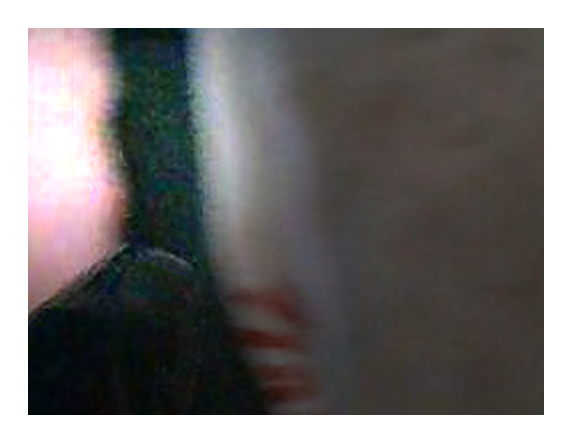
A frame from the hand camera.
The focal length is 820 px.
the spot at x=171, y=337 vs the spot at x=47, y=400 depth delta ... 0.022 meters
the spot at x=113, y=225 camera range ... 0.185 meters
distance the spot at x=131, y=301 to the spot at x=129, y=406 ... 0.011 meters
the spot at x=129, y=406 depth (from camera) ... 0.080 meters
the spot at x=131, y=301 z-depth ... 0.086 meters
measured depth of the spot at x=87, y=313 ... 0.081 meters
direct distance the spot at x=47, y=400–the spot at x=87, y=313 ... 0.012 meters
